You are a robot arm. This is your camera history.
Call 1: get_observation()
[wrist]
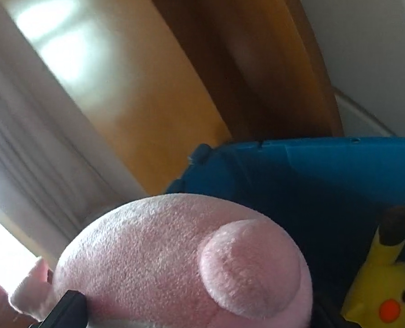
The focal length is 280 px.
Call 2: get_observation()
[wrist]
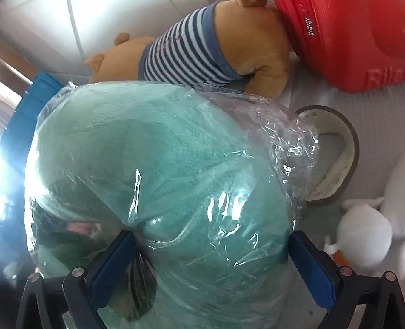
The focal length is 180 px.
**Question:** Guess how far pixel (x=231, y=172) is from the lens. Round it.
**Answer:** Roughly 9 cm from the viewpoint.

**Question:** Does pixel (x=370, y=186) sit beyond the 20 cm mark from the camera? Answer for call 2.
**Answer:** no

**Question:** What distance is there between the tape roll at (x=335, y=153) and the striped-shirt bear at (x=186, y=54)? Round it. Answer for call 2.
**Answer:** Looks like 20 cm.

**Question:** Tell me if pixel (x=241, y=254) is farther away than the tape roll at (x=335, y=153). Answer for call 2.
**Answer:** no

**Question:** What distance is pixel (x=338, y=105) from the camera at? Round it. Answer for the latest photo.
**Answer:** The depth is 17 cm.

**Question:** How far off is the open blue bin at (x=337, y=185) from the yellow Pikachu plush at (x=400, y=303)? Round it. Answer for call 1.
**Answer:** Estimated: 15 cm.

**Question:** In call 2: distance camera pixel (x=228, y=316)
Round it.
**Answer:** It's 9 cm away.

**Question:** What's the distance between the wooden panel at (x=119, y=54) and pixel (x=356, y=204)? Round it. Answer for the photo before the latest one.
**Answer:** Somewhere around 36 cm.

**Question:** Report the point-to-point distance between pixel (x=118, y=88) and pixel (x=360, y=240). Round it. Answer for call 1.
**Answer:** Estimated: 41 cm.

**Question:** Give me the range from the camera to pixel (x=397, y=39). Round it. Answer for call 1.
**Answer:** 28 cm, roughly.

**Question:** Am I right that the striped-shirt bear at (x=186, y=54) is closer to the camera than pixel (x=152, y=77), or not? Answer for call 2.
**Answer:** yes

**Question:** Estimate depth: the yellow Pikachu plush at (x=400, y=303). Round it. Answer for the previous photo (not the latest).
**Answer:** Estimated at 22 cm.

